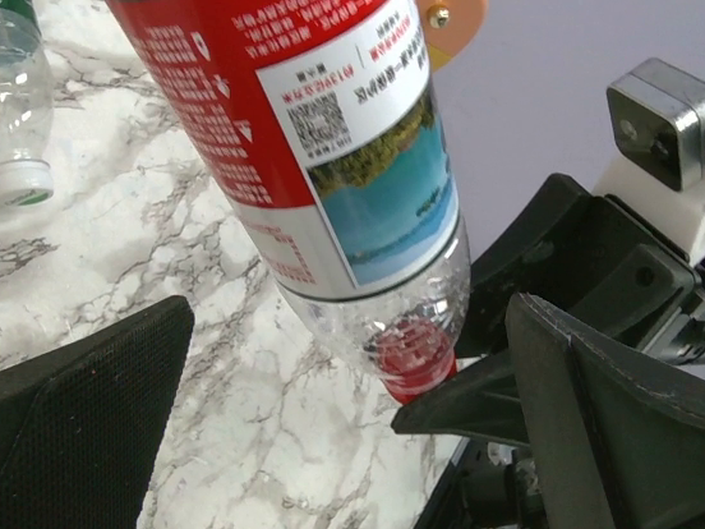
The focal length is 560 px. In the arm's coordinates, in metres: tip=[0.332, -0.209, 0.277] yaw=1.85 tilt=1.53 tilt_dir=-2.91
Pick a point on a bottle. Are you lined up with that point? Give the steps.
Bottle: at (266, 9)
Spot straight below the gripper: (346, 306)
Offset right in the picture ~ -0.066 m
Offset up in the picture ~ 0.015 m
Picture right, in the arm's axes = (cos(yaw), sin(yaw)) = (cos(1.85), sin(1.85)) = (-0.276, 0.961)
Picture up, in the arm's axes = (-sin(yaw), cos(yaw)) = (-0.961, -0.276)
Move = offset right * picture right + offset up * picture up = -0.066 * (-0.276, 0.961) + 0.015 * (-0.961, -0.276) = (0.004, -0.068) m
New position = tip + move = (0.332, -0.209) + (0.004, -0.068) = (0.336, -0.277) m
Distance to move = sqrt(0.004**2 + (-0.068)**2) = 0.068 m
Lined up (within 0.02 m)? 0.068 >= 0.02, so no
